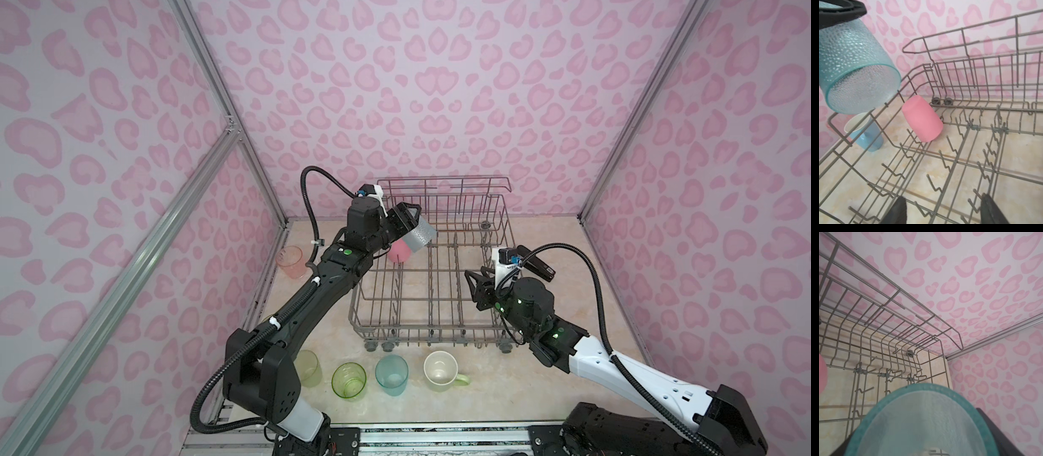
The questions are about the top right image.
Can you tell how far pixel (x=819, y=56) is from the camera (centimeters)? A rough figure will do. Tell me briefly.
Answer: Along the camera's viewing axis, pixel (x=819, y=56) is 16 cm out.
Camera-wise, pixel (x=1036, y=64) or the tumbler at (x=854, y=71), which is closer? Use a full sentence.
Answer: Of the two, pixel (x=1036, y=64) and the tumbler at (x=854, y=71), the one nearest the camera is the tumbler at (x=854, y=71).
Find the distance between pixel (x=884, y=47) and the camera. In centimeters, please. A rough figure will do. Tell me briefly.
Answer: From the lens, pixel (x=884, y=47) is about 67 cm away.
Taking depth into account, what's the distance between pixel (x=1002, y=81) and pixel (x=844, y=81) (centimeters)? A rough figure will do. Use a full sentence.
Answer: Measured point to point, pixel (x=1002, y=81) and pixel (x=844, y=81) are 49 cm apart.
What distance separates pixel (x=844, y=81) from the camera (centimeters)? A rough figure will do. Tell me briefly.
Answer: The distance from the camera to pixel (x=844, y=81) is 16 cm.
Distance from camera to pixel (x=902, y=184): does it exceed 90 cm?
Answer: no
